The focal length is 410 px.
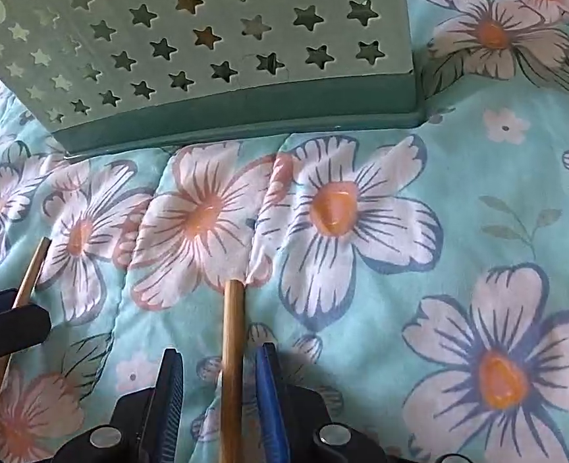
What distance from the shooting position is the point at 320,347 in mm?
116

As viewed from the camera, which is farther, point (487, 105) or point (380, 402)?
point (487, 105)

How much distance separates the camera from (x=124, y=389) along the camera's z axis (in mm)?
128

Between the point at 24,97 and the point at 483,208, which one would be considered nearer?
the point at 483,208

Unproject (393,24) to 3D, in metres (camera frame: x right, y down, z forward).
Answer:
(0.039, -0.069, 0.120)

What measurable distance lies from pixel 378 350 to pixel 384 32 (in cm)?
10.2

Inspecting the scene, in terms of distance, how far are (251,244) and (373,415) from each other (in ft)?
0.227

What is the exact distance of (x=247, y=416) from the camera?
11.3cm

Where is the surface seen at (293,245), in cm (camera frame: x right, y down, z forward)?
(0.3, 0.5, 13.3)

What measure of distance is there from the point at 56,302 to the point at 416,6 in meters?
0.224

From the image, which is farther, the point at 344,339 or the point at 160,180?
the point at 160,180

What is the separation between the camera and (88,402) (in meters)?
0.129

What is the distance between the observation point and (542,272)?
106 mm

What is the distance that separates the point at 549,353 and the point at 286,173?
0.352 feet

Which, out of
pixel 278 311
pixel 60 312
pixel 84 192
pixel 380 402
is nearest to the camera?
pixel 380 402

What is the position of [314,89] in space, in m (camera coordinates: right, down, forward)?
(0.013, -0.054, 0.148)

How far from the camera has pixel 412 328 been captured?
0.364 feet

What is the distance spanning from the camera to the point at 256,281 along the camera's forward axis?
5.20 inches

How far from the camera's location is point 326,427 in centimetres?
8.0

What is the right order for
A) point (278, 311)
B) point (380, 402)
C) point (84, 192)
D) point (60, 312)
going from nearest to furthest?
point (380, 402), point (278, 311), point (60, 312), point (84, 192)

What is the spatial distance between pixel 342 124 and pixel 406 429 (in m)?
0.108

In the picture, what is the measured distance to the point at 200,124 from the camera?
168mm

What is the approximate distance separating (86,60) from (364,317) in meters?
0.144
